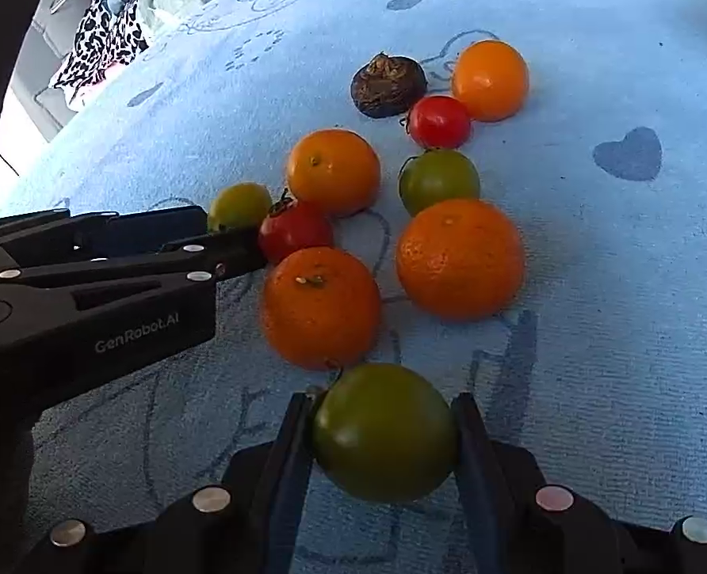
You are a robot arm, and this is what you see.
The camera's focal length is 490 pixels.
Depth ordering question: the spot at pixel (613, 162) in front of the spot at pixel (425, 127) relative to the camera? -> Yep
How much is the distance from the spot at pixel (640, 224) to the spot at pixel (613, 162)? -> 3.6 centimetres
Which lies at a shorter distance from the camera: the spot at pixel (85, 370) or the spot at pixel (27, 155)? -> The spot at pixel (85, 370)
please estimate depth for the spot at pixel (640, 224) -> 15.4 centimetres
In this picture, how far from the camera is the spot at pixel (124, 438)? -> 16.8 centimetres
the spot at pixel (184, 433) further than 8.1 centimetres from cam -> Yep
